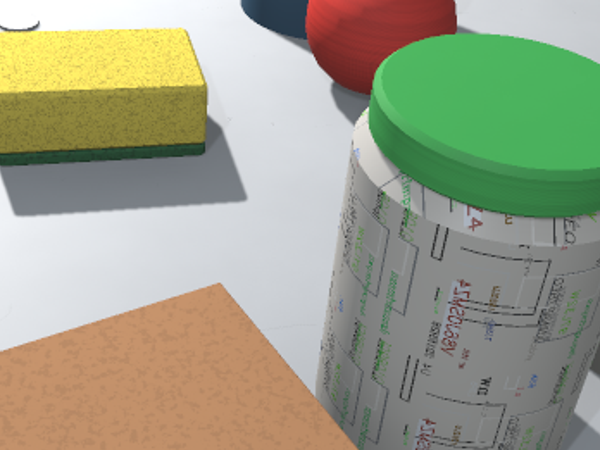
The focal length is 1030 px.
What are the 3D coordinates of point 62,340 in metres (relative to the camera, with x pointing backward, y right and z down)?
(-0.324, -0.075, 0.036)

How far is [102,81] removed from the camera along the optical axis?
454 millimetres

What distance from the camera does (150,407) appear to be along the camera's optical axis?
1.001ft

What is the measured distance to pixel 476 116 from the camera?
0.276 metres

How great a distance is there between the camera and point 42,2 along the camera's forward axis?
0.596 m

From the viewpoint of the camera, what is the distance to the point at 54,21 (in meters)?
0.578

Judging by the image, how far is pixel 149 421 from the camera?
0.987 feet

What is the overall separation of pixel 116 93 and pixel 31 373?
0.566 ft

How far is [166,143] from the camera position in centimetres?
47.2

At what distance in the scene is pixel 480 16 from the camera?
0.640 meters

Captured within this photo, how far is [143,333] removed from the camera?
0.331 m

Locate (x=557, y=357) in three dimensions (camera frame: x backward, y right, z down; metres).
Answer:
(-0.295, 0.074, 0.038)

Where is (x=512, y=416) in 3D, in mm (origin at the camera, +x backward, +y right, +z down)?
(-304, 63, 57)
